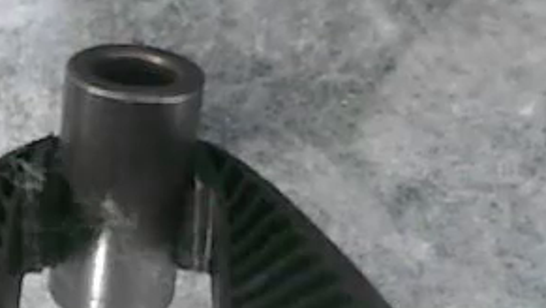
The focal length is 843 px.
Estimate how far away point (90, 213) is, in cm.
11.2
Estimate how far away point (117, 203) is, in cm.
11.1
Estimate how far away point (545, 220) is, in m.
0.136
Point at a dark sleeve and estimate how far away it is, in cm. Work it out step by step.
Pixel: (126, 153)
Edges: (70, 182), (196, 189)
Size in the image = sqrt((196 - 70)^2 + (189 - 182)^2) = 126 px
Real size ≈ 1.7 cm
Depth = focal length * real size / size in the image = 843 * 1.7 / 126 = 11.4 cm
